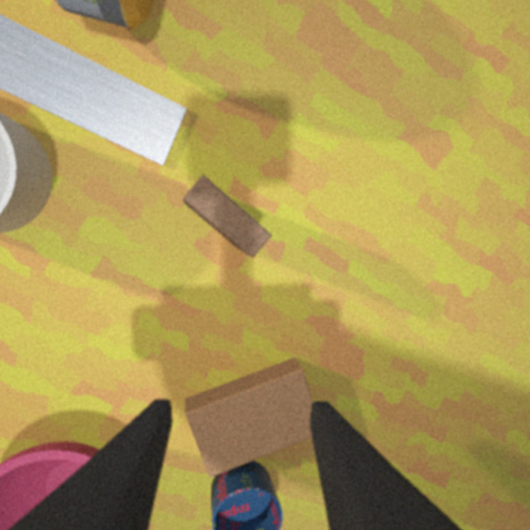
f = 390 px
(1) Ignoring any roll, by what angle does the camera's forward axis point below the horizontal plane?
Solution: 77 deg
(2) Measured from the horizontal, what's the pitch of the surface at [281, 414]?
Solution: 0 deg
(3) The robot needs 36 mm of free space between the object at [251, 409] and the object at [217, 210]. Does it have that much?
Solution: Yes
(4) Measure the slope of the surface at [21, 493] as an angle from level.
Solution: 42 deg
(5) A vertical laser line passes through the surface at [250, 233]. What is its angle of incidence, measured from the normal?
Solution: 0 deg
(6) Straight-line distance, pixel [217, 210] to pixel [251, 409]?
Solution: 114 mm
